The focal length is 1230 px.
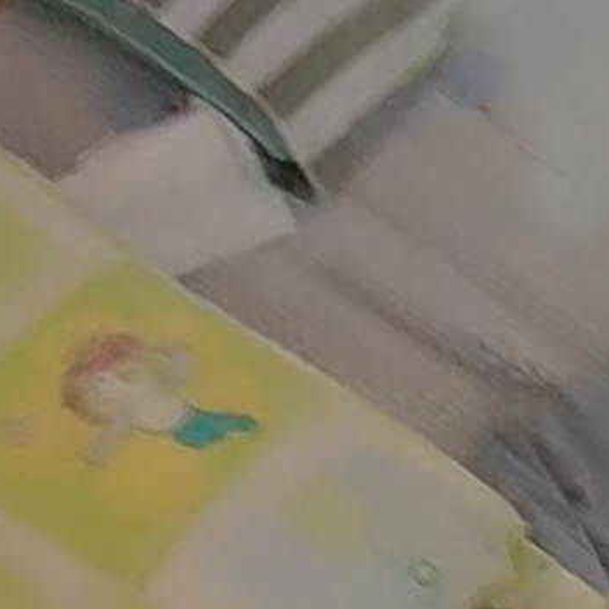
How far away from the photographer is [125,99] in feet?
3.497

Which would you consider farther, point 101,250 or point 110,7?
point 110,7

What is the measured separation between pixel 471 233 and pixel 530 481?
269mm

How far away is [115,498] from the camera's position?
2.091 ft

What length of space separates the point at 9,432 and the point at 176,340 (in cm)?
9.9

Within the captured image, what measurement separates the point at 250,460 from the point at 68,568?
103mm

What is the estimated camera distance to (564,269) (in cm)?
102.0

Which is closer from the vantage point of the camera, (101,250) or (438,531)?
(438,531)

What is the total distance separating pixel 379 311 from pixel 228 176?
180mm

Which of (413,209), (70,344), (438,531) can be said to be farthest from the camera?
(413,209)

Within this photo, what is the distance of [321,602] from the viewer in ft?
1.939

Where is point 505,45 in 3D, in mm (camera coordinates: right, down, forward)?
(193, -248, 1160)

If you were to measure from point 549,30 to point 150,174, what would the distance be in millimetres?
423

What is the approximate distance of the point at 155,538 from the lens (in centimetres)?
62.5

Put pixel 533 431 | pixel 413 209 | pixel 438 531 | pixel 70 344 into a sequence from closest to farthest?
1. pixel 438 531
2. pixel 70 344
3. pixel 533 431
4. pixel 413 209

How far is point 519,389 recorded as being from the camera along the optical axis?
931 millimetres

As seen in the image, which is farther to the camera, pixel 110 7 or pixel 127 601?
pixel 110 7

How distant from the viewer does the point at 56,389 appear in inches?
26.13

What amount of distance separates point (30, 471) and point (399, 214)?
478mm

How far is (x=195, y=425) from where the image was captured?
648 mm

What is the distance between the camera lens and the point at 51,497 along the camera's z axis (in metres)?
0.643

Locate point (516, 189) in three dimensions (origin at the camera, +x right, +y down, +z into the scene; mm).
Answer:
(186, -100, 1070)

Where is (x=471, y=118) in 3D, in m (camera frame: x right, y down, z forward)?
(0.152, -0.170, 1.113)
